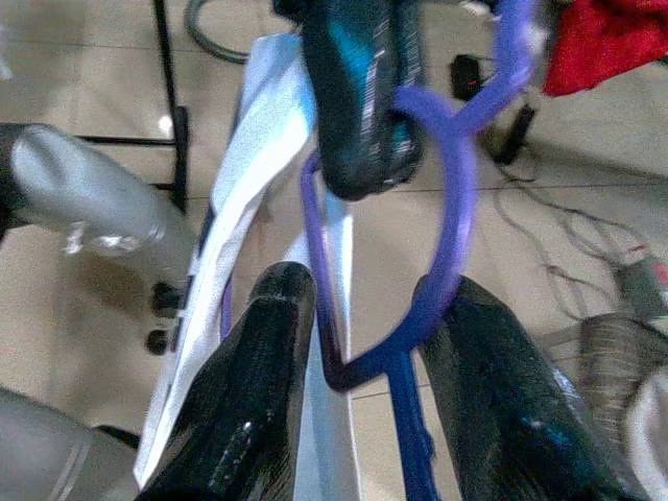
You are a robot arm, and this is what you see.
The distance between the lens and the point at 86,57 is 1154 millimetres.
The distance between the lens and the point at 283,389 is 64 millimetres.
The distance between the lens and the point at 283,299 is 81 millimetres.
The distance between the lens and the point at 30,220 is 408 millimetres.
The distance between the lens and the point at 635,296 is 1152 millimetres.
